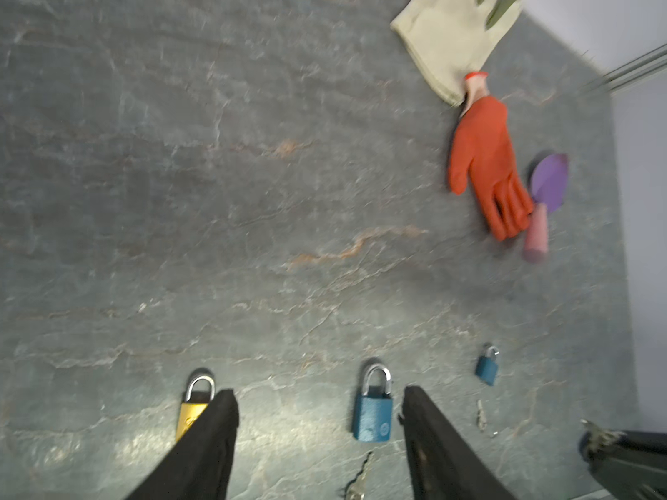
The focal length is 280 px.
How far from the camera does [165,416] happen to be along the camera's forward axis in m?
0.197

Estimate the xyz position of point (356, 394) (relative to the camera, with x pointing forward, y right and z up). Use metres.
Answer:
(0.272, 0.021, -0.129)

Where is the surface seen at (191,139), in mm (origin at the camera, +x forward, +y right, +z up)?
(224, -119, 86)

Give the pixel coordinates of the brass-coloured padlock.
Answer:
(193, 406)

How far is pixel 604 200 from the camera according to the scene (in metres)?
0.561

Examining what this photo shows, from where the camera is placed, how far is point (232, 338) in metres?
0.225

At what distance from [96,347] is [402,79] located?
1.279ft

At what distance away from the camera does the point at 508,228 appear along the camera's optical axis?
0.384 metres

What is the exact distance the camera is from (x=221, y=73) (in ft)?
0.795

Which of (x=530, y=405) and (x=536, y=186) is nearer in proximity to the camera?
(x=530, y=405)

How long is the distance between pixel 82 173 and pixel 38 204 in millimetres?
33

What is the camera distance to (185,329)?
8.22 inches

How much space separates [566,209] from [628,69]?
40.9 centimetres

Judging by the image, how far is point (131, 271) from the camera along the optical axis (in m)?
0.196

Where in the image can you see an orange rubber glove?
(485, 165)

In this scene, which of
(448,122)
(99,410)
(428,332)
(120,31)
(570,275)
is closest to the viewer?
(99,410)

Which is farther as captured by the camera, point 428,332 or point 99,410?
point 428,332

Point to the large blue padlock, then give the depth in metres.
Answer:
(373, 411), 0.263 metres

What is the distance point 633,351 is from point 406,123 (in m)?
0.589

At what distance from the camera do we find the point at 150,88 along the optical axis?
21.4 cm
